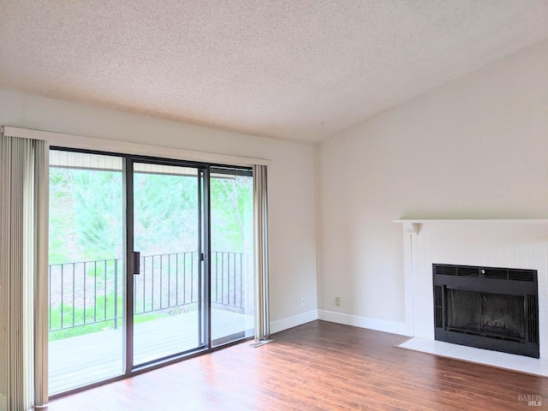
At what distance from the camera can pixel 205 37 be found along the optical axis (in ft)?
9.77

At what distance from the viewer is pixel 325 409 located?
10.1 feet

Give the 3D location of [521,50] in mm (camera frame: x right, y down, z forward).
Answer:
(2519, -1576, 4223)

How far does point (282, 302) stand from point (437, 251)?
6.58 feet

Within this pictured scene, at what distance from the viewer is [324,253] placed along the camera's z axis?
5828mm

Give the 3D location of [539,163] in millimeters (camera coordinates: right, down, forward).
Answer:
(2653, -423, 4133)

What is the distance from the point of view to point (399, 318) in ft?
16.6

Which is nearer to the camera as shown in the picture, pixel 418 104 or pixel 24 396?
pixel 24 396

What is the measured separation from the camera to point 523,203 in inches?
166

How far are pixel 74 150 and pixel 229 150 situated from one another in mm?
1726

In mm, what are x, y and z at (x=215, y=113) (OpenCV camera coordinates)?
(-601, -943, 4242)

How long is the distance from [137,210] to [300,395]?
222 cm

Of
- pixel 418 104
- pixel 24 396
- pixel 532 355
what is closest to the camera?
pixel 24 396

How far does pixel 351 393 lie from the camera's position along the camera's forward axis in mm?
3373

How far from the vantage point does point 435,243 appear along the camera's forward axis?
4.73m

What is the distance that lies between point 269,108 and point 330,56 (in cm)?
100

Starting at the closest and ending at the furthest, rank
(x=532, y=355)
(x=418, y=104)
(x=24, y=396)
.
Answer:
(x=24, y=396) → (x=532, y=355) → (x=418, y=104)

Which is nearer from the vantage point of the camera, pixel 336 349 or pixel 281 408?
pixel 281 408

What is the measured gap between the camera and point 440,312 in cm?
468

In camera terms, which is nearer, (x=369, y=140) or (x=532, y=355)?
(x=532, y=355)

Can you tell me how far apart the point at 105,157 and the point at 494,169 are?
154 inches

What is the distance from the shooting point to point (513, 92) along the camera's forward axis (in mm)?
4297

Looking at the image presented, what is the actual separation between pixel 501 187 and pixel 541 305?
122 centimetres
